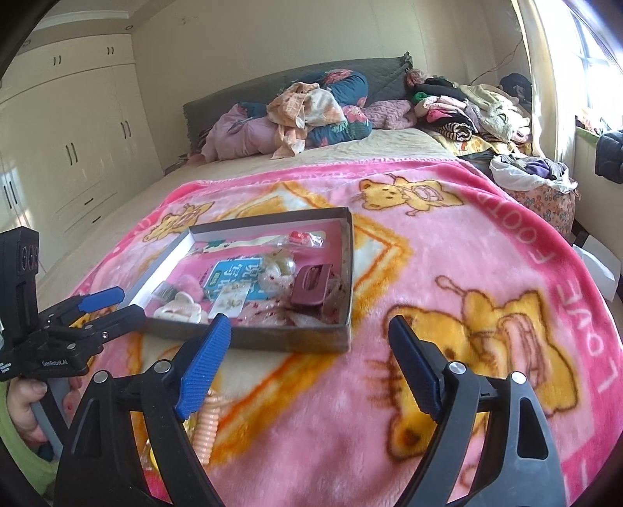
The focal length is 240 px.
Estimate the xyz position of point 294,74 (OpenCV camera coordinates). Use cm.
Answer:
(-12.7, -155.6, 162.5)

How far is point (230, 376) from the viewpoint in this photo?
0.195 meters

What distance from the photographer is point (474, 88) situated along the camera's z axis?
1103 millimetres

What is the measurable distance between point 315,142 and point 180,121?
2041 mm

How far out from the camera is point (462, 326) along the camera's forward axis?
0.190 meters

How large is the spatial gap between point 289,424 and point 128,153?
9.902 ft

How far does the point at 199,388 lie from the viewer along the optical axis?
2.91 inches

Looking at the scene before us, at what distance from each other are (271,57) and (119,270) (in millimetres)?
2233

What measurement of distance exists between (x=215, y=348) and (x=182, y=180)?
1.400 m

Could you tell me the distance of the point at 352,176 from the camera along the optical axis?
59.3 centimetres

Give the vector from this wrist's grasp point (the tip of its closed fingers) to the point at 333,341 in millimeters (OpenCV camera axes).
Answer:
(19, 34, 60)

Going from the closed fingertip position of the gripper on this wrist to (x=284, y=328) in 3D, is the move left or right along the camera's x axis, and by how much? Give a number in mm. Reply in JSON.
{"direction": "left", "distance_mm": 22}

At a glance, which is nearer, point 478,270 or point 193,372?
point 193,372

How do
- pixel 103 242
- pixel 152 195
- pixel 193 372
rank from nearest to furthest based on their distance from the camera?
pixel 193 372 → pixel 103 242 → pixel 152 195

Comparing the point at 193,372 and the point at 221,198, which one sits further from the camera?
the point at 221,198

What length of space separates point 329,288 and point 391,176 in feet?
1.343

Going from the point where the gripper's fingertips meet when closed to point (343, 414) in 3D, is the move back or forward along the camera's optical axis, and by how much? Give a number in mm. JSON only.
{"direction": "forward", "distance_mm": 21}

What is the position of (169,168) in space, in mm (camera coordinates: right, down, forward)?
(-1596, -998, 2275)

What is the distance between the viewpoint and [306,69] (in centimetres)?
161.2

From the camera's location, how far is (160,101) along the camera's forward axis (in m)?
1.965

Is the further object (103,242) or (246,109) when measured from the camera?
(246,109)

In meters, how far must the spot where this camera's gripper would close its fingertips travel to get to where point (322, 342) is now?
0.073

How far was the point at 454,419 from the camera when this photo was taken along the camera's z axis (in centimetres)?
4.7

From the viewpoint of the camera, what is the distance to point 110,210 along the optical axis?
181.9cm

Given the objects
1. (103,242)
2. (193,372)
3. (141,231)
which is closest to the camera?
(193,372)

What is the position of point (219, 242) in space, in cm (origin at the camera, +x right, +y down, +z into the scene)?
(-16.3, -2.4, 41.4)

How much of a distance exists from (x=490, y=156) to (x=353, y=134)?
87.4cm
